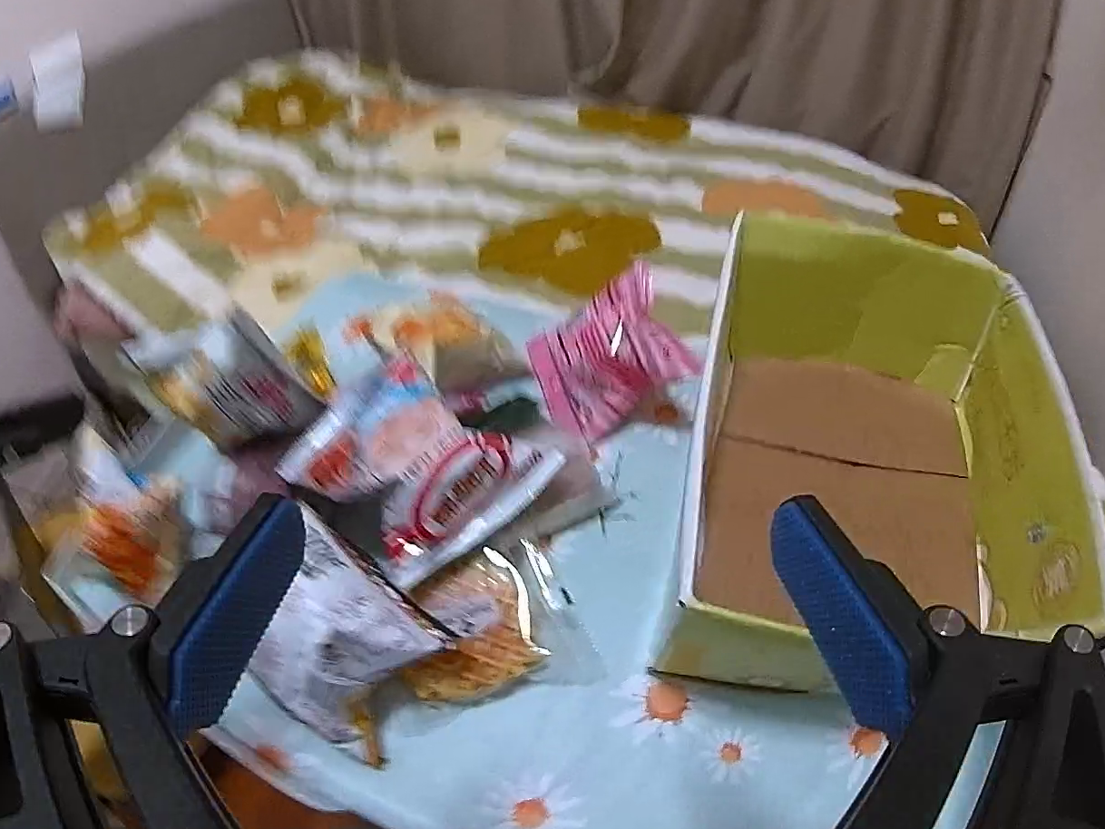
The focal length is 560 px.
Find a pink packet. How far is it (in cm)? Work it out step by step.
Pixel: (611, 356)
Endpoints: (579, 314), (640, 400)
Apparent size = sqrt((640 - 579)^2 + (400 - 314)^2) = 105 px
Physical size: about 7.8 cm
Distance from the camera = focal length * physical size / apparent size = 560 * 7.8 / 105 = 41.6 cm
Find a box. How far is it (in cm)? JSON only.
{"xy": [883, 376], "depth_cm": 42.0}
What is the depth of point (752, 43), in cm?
121.3
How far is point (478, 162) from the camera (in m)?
1.13
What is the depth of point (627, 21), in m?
1.21
